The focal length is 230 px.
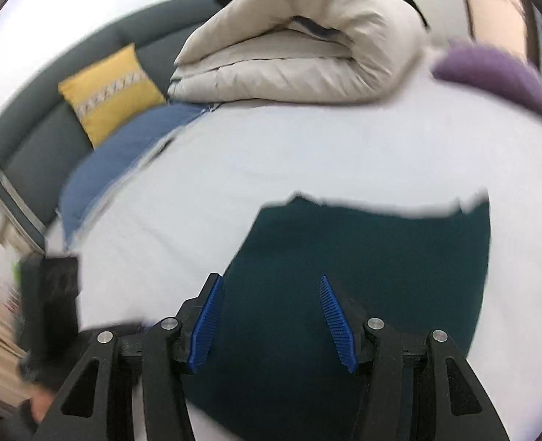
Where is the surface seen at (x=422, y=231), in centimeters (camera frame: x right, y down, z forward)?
(16.4, 1.2, 20.9)

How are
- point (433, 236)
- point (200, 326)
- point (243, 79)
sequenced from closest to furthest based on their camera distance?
point (200, 326) → point (433, 236) → point (243, 79)

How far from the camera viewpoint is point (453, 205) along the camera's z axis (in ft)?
0.726

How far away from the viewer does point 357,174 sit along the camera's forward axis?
30.5 centimetres

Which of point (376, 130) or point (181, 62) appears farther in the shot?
point (181, 62)

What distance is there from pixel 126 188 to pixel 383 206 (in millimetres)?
587

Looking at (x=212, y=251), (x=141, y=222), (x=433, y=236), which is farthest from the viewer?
(x=141, y=222)

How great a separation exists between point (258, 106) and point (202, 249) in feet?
1.469

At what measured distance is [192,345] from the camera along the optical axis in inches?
2.52

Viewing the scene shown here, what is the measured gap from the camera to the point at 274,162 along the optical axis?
378 mm

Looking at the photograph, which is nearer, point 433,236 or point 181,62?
point 433,236

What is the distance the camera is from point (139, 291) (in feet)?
0.936

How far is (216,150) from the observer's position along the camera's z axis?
0.474 metres

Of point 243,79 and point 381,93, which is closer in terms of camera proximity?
point 381,93

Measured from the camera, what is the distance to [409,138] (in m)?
0.323

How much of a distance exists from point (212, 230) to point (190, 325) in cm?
25.4

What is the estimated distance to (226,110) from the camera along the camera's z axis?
63.5cm

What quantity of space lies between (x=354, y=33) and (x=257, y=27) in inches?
12.69

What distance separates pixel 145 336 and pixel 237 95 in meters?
0.715

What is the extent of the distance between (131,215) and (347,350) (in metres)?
0.484

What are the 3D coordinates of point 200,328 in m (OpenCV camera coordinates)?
(-0.025, 0.038, 0.072)

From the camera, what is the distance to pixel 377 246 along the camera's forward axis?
215mm

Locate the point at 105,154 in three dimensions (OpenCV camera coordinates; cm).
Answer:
(-58.7, -23.3, 63.3)
